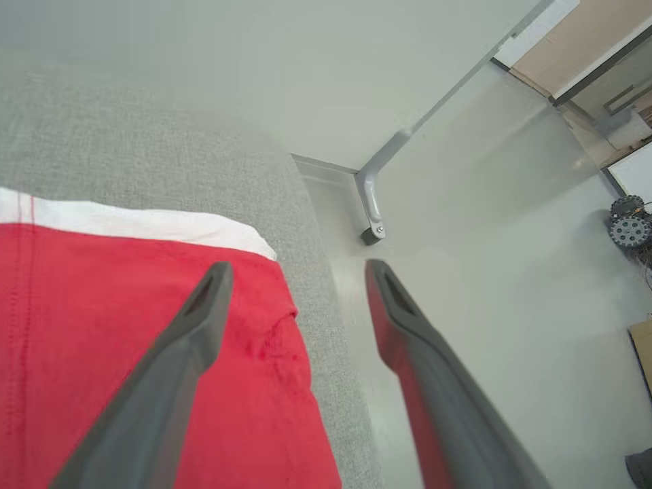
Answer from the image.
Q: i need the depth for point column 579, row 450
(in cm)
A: 114.5 cm
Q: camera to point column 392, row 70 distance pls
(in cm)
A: 68.8 cm
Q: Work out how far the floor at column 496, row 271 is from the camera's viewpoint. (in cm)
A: 141.3 cm
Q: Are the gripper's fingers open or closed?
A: The gripper's fingers are open, with a gap between them.
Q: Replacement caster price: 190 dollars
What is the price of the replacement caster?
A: 190 dollars
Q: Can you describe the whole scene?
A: A gripper with two dark fingers is held above a grey, fabric-like surface with a piece of red cloth edged in white lying on it. To the right is a pale, shiny floor, with a metal leg on a small caster standing on it. Some dark round parts and brown panels can be seen near the right edge.
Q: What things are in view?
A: In view are two gripper fingers, a red cloth with a white edge, a grey surface, a metal leg with a caster, a pale floor and some dark round parts.
